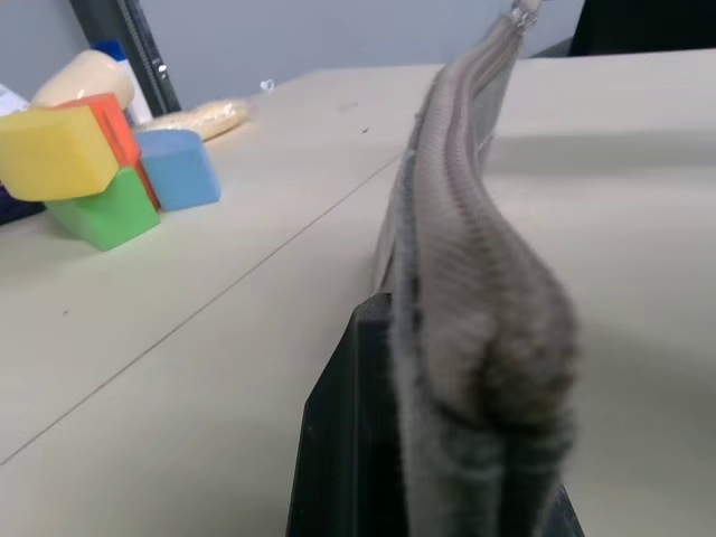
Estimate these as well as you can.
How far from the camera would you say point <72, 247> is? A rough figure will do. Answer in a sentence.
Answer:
I'd say 14 inches.
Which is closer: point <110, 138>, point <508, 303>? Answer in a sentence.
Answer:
That's point <508, 303>.
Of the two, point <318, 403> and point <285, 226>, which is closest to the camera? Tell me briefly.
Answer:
Should be point <318, 403>.
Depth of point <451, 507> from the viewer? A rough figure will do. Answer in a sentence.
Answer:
I'd say 2 inches.
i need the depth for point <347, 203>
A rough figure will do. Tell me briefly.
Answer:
Roughly 13 inches.
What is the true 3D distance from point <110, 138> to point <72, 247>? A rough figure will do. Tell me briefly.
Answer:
Roughly 4 inches in a straight line.
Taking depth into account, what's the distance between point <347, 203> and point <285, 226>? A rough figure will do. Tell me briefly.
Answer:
Around 2 inches, point to point.
